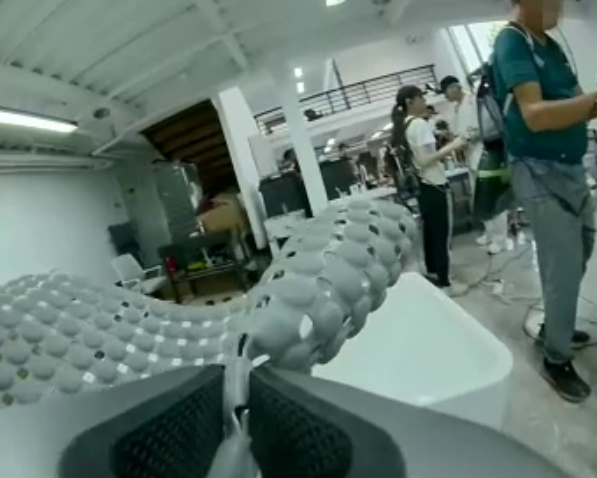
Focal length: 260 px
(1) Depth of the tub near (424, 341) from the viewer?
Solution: 0.7 metres
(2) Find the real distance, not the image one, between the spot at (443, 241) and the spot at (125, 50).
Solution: 3.2 metres
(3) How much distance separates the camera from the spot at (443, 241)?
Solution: 1.9 metres
